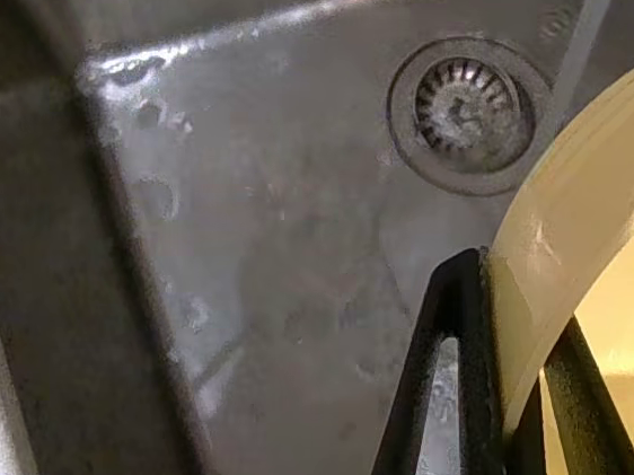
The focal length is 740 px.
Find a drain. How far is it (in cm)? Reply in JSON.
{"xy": [468, 90], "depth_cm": 49.7}
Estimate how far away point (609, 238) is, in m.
0.08
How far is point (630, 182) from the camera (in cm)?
8.8
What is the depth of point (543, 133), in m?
0.50
